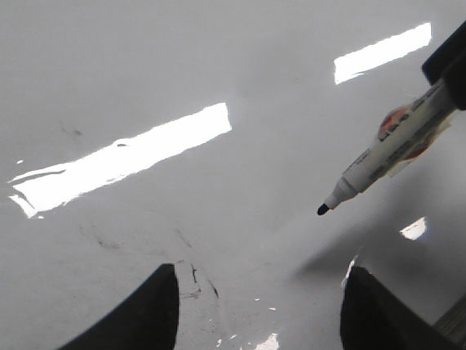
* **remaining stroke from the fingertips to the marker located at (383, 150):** 3.9 inches
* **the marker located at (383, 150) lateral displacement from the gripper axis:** 2.5 inches to the right
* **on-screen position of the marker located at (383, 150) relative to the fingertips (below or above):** above
